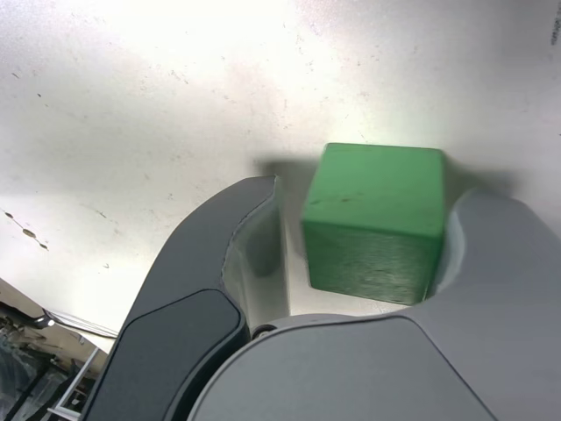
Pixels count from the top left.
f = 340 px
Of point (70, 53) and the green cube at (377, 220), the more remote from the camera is point (70, 53).
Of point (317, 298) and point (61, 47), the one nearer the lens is point (61, 47).
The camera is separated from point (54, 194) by 21.4 cm.
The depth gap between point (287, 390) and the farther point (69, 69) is 8.6 cm.
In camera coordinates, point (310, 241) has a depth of 10.4 cm.
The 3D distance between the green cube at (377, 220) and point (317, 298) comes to 12.3 cm.
